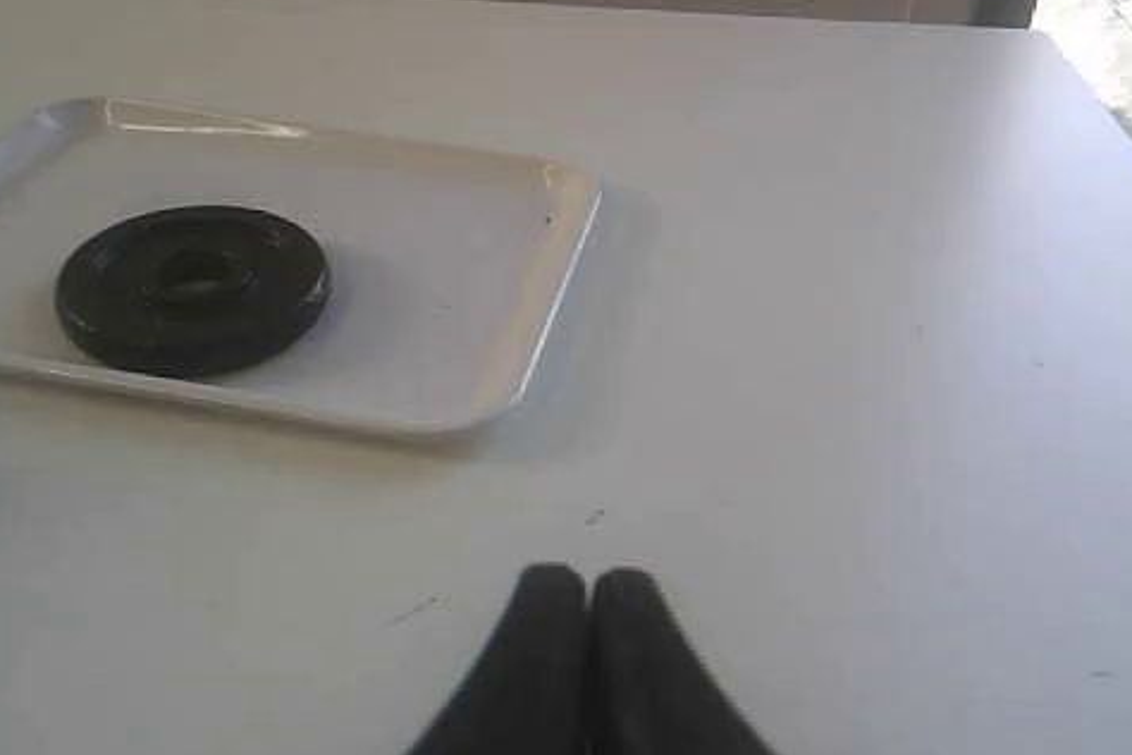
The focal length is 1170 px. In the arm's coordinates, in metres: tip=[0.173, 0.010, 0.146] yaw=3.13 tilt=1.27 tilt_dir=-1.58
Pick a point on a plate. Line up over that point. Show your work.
Plate: at (192, 287)
Where the gripper would land: below the image
Offset right in the image: about -0.129 m
Offset up in the image: about 0.257 m
Image right, in the arm's axes = (cos(yaw), sin(yaw)) = (cos(3.13), sin(3.13)) = (-1.000, 0.012)
Image up, in the arm's axes = (-sin(yaw), cos(yaw)) = (-0.012, -1.000)
Move = offset right * image right + offset up * image up = -0.129 * (-1.000, 0.012) + 0.257 * (-0.012, -1.000) = (0.126, -0.259) m
Target = tip + move = (0.173, 0.010) + (0.126, -0.259) = (0.299, -0.249) m
Distance to move = sqrt(0.126^2 + (-0.259)^2) = 0.288 m
Already lined up (within 0.02 m)? 0.288 >= 0.02, so no
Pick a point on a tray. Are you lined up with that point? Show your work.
Tray: at (469, 287)
Where the gripper would land: below the image
Offset right in the image: about -0.036 m
Offset up in the image: about 0.281 m
Image right, in the arm's axes = (cos(yaw), sin(yaw)) = (cos(3.13), sin(3.13)) = (-1.000, 0.012)
Image up, in the arm's axes = (-sin(yaw), cos(yaw)) = (-0.012, -1.000)
Move = offset right * image right + offset up * image up = -0.036 * (-1.000, 0.012) + 0.281 * (-0.012, -1.000) = (0.033, -0.281) m
Target = tip + move = (0.173, 0.010) + (0.033, -0.281) = (0.206, -0.271) m
Distance to move = sqrt(0.033^2 + (-0.281)^2) = 0.283 m
Lined up (within 0.02 m)? 0.283 >= 0.02, so no
